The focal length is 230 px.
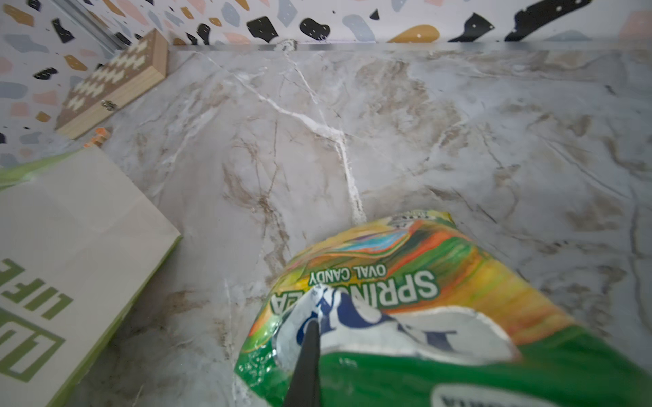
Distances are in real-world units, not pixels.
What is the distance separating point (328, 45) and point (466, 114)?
19.7cm

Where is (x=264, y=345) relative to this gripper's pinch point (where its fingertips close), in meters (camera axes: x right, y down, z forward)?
(-0.024, 0.005, 0.000)

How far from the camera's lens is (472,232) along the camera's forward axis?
0.510 feet

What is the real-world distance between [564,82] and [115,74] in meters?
0.645

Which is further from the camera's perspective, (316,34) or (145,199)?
(316,34)

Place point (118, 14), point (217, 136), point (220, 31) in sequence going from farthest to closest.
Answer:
point (118, 14) > point (220, 31) > point (217, 136)

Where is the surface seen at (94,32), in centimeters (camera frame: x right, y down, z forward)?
(-56.5, -39.6, 56.6)

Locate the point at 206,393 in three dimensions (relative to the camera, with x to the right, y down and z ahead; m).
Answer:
(-0.091, 0.142, 0.182)

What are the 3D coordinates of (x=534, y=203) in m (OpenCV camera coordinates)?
(0.141, 0.001, 0.151)

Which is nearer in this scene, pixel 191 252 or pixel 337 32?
pixel 191 252

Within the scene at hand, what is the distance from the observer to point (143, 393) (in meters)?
0.201

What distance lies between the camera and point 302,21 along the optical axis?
31.3cm

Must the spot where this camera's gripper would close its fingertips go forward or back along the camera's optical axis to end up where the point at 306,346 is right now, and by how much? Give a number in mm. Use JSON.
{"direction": "back", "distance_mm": 18}

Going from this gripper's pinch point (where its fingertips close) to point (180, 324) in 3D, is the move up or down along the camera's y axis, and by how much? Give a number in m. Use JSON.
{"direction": "down", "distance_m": 0.056}

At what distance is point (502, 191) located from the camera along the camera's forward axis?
0.160m

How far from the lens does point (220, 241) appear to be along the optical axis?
23.4cm

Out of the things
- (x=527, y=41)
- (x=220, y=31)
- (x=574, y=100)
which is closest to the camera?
(x=574, y=100)

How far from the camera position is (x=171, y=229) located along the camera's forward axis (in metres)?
0.249

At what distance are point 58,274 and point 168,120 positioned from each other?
0.851 ft

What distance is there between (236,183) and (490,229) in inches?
9.27

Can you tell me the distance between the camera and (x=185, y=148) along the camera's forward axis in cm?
31.4

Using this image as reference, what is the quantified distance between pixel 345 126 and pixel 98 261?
24.3 cm

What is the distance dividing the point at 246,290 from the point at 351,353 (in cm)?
15.4

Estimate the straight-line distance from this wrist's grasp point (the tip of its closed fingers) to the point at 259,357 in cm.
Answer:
2.8

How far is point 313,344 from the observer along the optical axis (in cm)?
7.8

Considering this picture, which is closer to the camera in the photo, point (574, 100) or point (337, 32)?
point (574, 100)

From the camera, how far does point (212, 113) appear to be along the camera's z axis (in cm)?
32.4
